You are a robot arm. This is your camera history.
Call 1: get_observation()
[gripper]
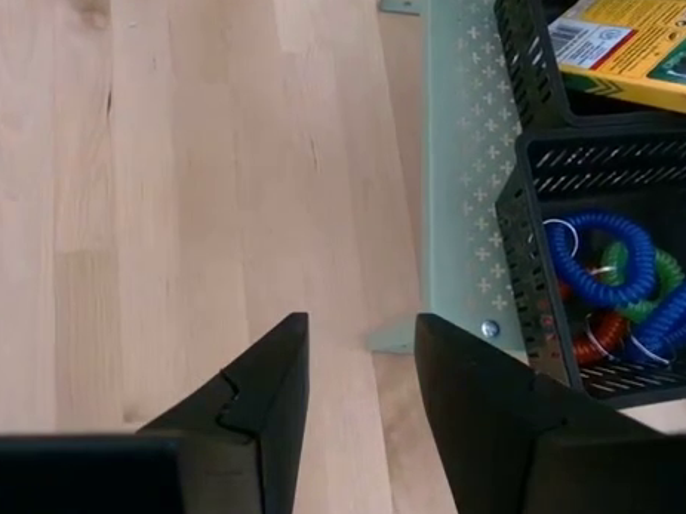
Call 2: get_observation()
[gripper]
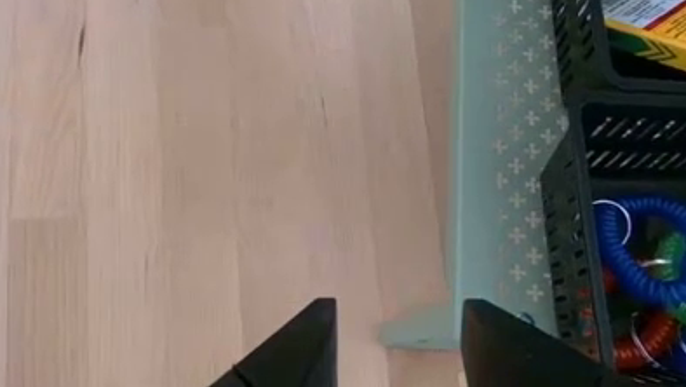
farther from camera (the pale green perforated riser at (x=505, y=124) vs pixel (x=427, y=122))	Pixel (x=427, y=122).
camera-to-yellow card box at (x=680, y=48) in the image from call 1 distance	226 mm.
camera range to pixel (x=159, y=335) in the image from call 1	355 mm.
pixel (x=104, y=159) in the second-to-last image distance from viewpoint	375 mm.
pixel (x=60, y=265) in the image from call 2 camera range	356 mm.
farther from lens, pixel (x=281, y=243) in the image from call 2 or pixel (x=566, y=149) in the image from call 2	Pixel (x=281, y=243) in the image from call 2.
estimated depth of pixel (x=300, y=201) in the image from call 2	391 mm.
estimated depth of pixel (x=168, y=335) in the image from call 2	354 mm.
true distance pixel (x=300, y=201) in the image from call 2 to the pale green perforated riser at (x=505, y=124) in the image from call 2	173 mm.
